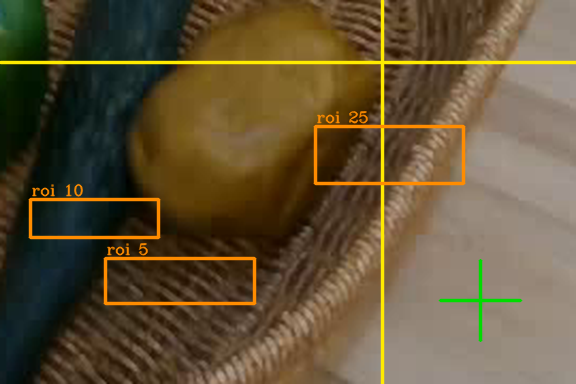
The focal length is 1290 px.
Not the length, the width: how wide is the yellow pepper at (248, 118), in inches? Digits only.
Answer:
3
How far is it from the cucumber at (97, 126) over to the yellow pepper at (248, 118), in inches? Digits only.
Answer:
2
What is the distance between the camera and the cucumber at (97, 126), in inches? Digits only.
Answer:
17
